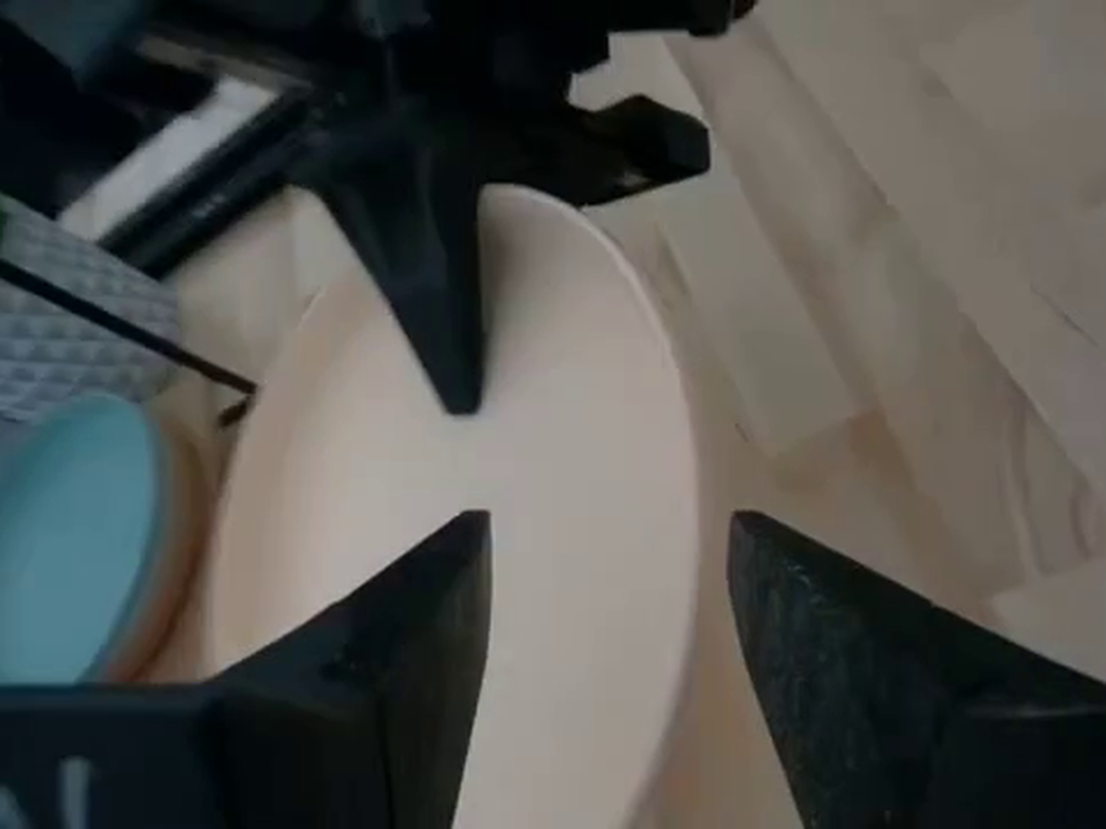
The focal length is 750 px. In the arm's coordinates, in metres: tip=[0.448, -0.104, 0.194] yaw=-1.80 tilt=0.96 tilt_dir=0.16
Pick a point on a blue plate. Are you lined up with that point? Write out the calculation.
Blue plate: at (40, 602)
Spot straight below the gripper: (856, 716)
Error right in the picture ≈ -0.419 m
Error up in the picture ≈ 0.081 m
Picture right, in the arm's axes = (cos(yaw), sin(yaw)) = (cos(-1.80), sin(-1.80)) = (-0.227, -0.974)
Picture up, in the arm's axes = (-sin(yaw), cos(yaw)) = (0.974, -0.227)
Move = error right × picture right + error up × picture up = -0.419 × (-0.227, -0.974) + 0.081 × (0.974, -0.227) = (0.174, 0.390) m
New position = tip + move = (0.448, -0.104) + (0.174, 0.390) = (0.622, 0.286) m
Distance to move = √(0.174² + 0.390²) = 0.427 m
Lined up (within 0.02 m)? 0.427 ≥ 0.02, so no
